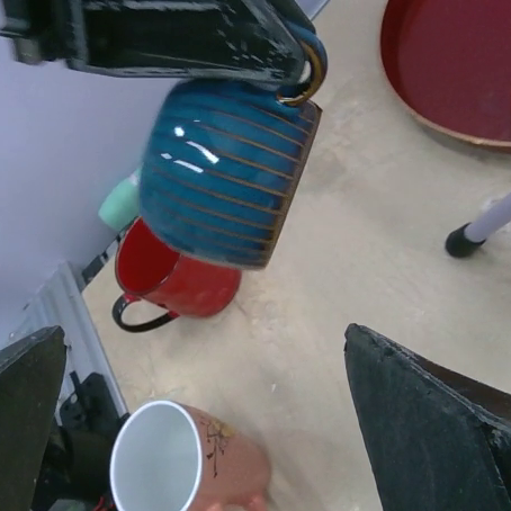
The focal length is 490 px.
Operator: Ranked by vertical place in the image, with rank 1 nearest the top edge, which of the red mug seen at column 191, row 286 or the dark blue mug seen at column 234, row 128 has the higher-numbered rank?
Robot: the red mug
Operator: Which statement about distance from the camera is true: the dark blue mug seen at column 234, row 128 is nearer or the red mug seen at column 191, row 286 is nearer?
Robot: the dark blue mug is nearer
